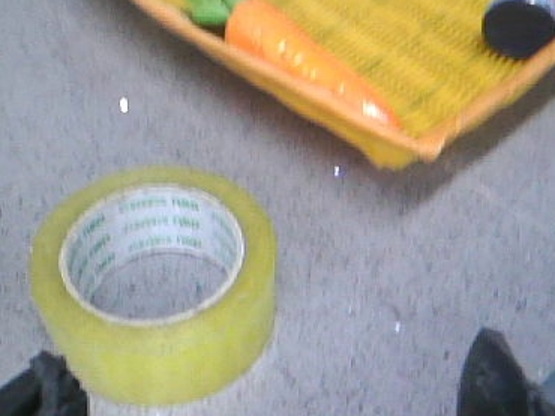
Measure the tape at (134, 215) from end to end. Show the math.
True span ≈ 10.6 cm
Opposite edges: (30, 285), (273, 285)
Apparent span = 273 − 30 = 243 px
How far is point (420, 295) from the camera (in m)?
0.377
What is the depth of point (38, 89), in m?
0.475
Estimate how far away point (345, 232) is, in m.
0.403
